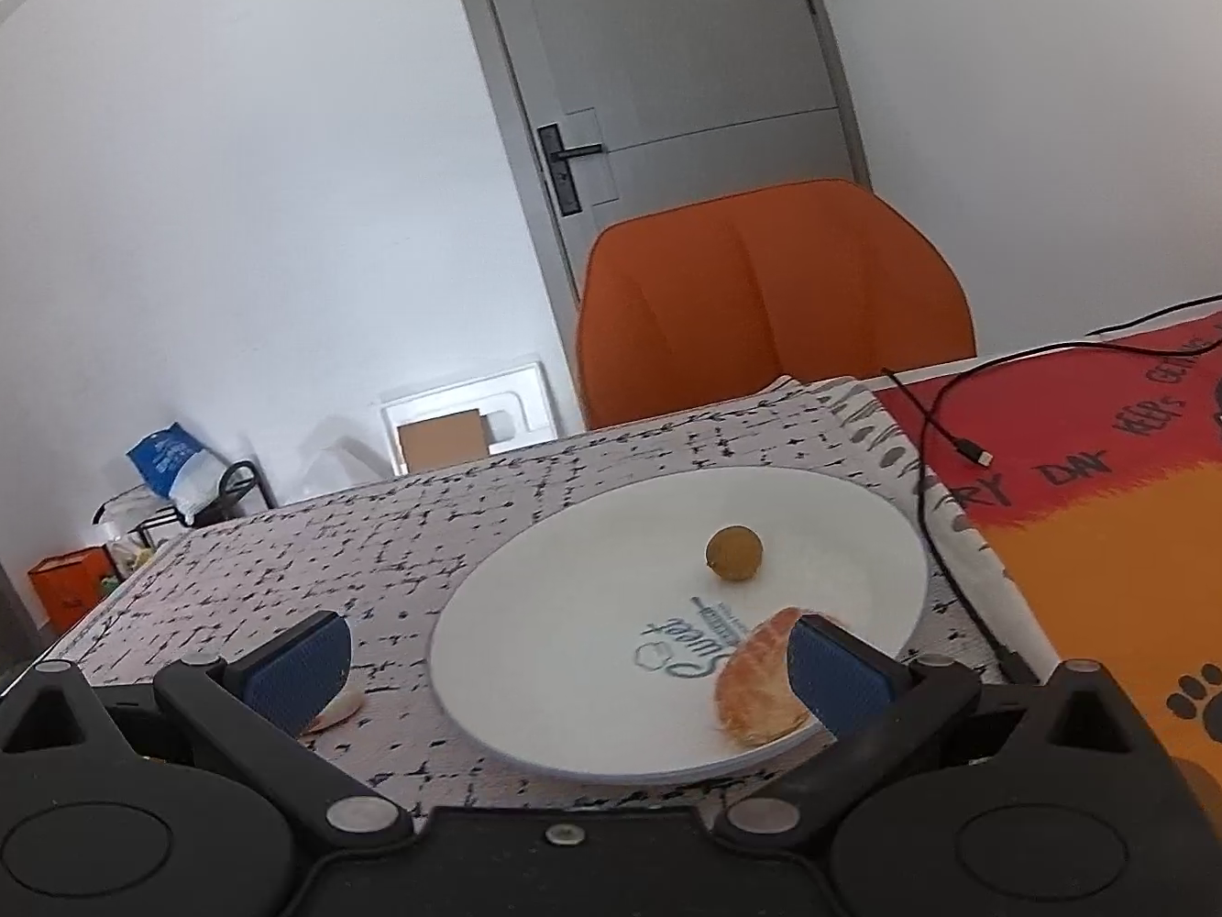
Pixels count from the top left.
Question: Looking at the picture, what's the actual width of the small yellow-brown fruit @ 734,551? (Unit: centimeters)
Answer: Somewhere near 2.7 cm.

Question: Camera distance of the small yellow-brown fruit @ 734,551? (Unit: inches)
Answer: 12.0 in from the camera.

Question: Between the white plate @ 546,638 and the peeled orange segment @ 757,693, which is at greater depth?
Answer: The white plate is the farther one.

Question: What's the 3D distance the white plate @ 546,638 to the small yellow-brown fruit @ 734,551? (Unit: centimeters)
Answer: Just about 9.5 cm.

